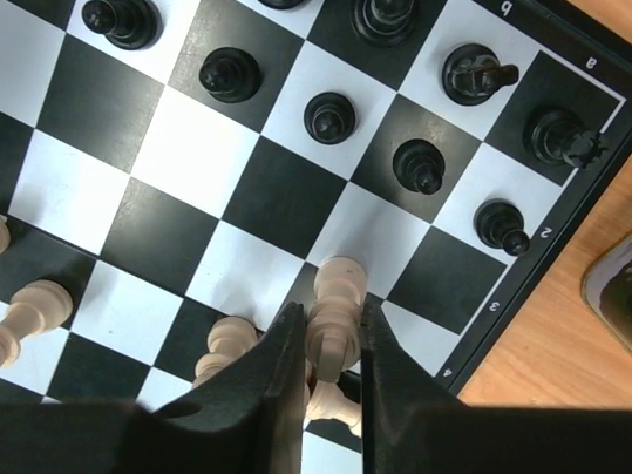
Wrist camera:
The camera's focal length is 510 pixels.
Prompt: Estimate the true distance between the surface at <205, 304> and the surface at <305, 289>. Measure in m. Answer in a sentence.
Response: The real-world distance between the surface at <205, 304> and the surface at <305, 289> is approximately 0.036 meters.

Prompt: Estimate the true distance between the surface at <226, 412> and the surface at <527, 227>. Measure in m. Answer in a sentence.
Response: The real-world distance between the surface at <226, 412> and the surface at <527, 227> is approximately 0.130 meters.

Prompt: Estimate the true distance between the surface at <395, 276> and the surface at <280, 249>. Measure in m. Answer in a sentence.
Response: The real-world distance between the surface at <395, 276> and the surface at <280, 249> is approximately 0.041 meters.

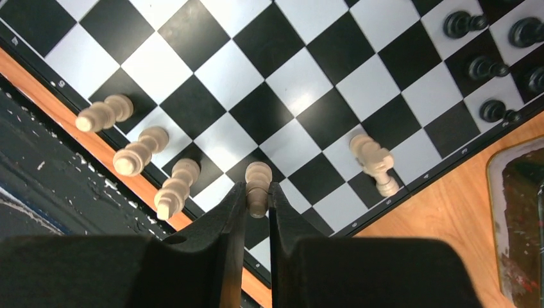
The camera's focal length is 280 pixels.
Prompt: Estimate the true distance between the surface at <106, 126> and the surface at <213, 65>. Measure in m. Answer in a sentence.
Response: The real-world distance between the surface at <106, 126> and the surface at <213, 65> is approximately 0.071 meters.

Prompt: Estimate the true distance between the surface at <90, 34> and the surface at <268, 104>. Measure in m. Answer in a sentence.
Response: The real-world distance between the surface at <90, 34> and the surface at <268, 104> is approximately 0.113 meters.

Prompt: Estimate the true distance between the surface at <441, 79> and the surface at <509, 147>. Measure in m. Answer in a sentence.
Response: The real-world distance between the surface at <441, 79> and the surface at <509, 147> is approximately 0.097 meters.

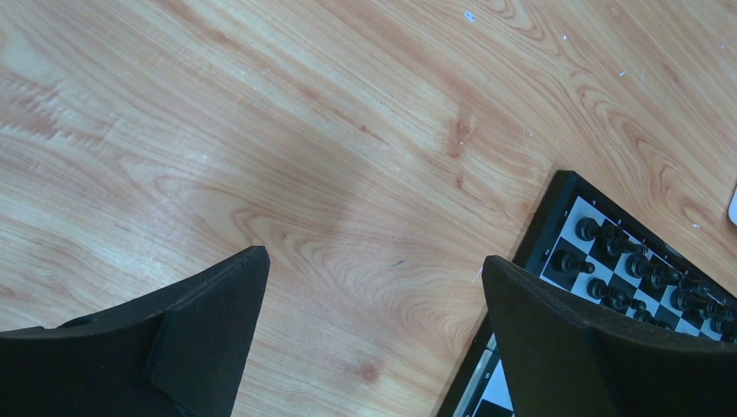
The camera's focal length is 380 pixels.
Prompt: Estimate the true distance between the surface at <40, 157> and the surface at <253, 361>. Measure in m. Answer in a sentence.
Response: The real-world distance between the surface at <40, 157> and the surface at <253, 361> is approximately 0.152 meters.

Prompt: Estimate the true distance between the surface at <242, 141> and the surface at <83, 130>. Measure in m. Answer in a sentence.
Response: The real-world distance between the surface at <242, 141> and the surface at <83, 130> is approximately 0.075 meters.

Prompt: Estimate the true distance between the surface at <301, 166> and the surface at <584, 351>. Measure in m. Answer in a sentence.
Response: The real-world distance between the surface at <301, 166> and the surface at <584, 351> is approximately 0.178 meters.

